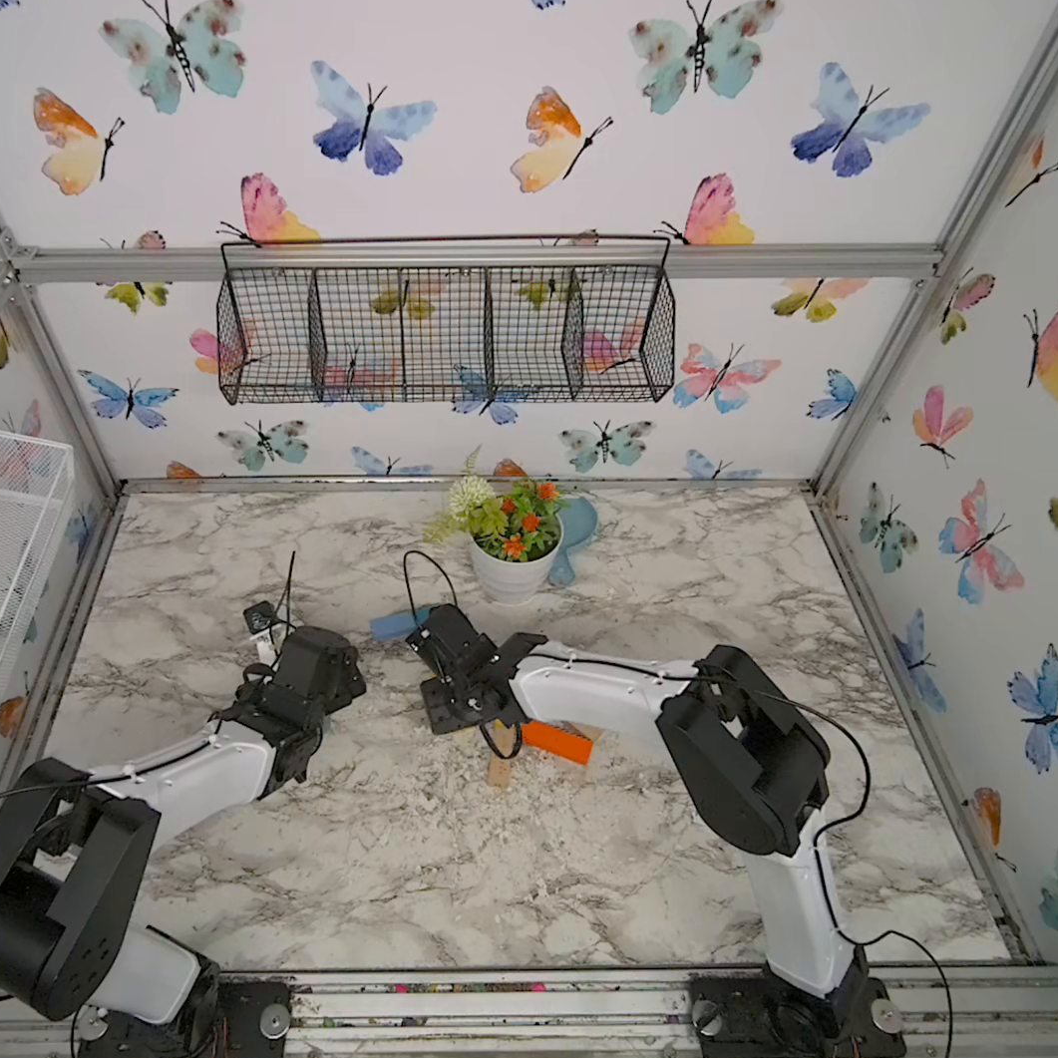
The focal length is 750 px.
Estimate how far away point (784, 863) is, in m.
0.555
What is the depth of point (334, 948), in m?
0.804
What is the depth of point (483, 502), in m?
0.974
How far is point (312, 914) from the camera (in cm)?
82.6
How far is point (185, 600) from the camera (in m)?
1.095
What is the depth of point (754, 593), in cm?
110.5
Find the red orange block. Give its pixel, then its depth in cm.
(578, 749), 93.8 cm
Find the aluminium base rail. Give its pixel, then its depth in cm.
(389, 1013), 76.7 cm
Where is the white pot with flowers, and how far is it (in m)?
(517, 529), 0.993 m
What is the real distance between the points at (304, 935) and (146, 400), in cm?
79.0
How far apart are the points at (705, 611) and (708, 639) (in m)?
0.043
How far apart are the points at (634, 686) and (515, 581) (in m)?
0.469
